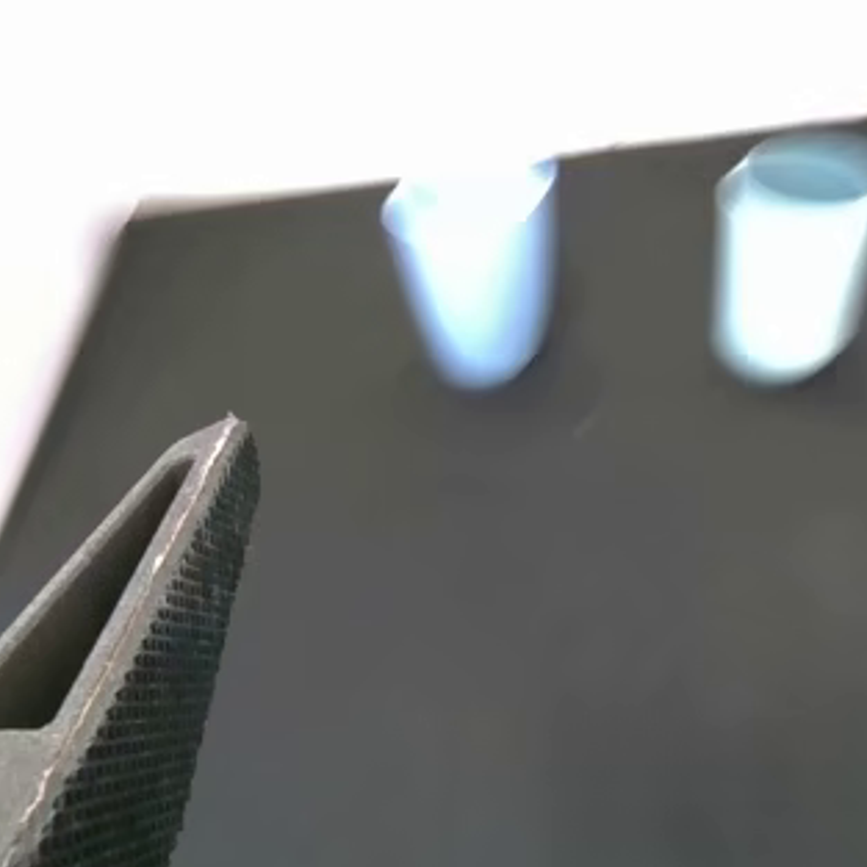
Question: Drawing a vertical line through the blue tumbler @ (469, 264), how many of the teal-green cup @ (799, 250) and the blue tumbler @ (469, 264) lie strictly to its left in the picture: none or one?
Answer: none

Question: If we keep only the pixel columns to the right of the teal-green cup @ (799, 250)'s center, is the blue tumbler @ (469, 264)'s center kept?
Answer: no

